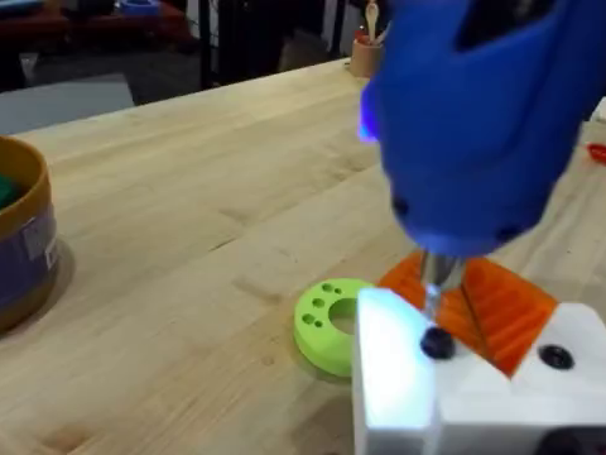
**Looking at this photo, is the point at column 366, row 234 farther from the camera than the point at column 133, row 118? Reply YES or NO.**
NO.

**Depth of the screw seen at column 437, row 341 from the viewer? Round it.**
The camera is 0.11 m from the screw seen at column 437, row 341.

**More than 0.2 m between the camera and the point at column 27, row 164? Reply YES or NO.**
YES.

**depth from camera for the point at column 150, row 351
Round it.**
Looks like 0.33 m.

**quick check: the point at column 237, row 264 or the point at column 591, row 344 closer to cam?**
Should be the point at column 591, row 344.

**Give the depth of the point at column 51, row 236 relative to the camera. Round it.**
The camera is 0.34 m from the point at column 51, row 236.

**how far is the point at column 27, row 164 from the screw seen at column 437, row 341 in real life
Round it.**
0.35 m

